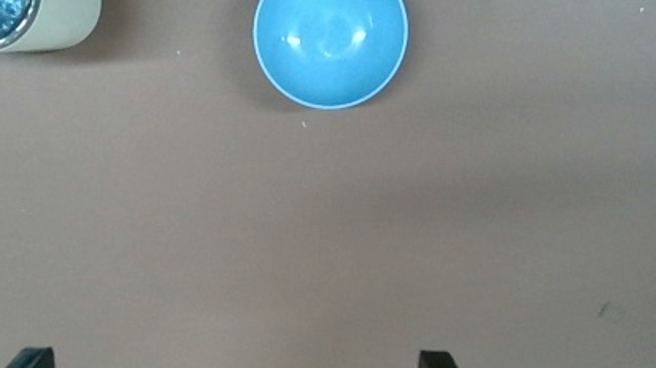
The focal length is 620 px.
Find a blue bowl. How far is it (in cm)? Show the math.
Location: (331, 18)
Edges: (254, 30), (407, 30)
Apparent size = 407 − 254 = 153 px
Physical size ≈ 13.5 cm
Distance = focal length × physical size ÷ apparent size = 620 × 13.5 ÷ 153 = 54.7 cm
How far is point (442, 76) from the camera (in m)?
0.596
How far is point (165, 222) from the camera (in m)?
0.624
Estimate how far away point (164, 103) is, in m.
0.602
